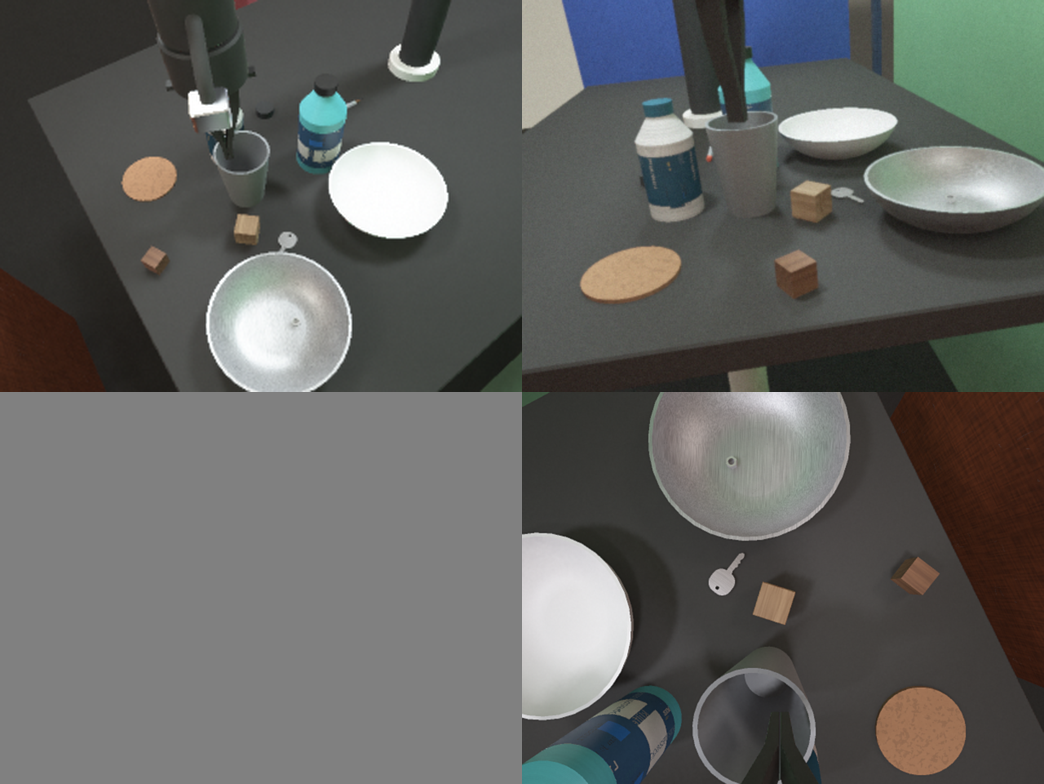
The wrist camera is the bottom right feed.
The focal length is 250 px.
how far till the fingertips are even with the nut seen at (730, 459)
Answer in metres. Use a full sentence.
Measured along the approach axis, the fingertips are short of the nut seen at (730, 459) by 0.10 metres.
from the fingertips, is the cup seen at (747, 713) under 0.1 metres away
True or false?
true
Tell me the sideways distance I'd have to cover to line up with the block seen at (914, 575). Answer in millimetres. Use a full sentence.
The horizontal offset in the image from the tool tip to the block seen at (914, 575) is 119 millimetres right.
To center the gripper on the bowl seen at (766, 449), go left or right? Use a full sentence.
Relative to the end effector, the bowl seen at (766, 449) falls on the left.
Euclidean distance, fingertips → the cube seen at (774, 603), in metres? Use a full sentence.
The separation between the fingertips and the cube seen at (774, 603) measures 0.10 metres.
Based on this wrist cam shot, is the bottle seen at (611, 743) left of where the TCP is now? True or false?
true
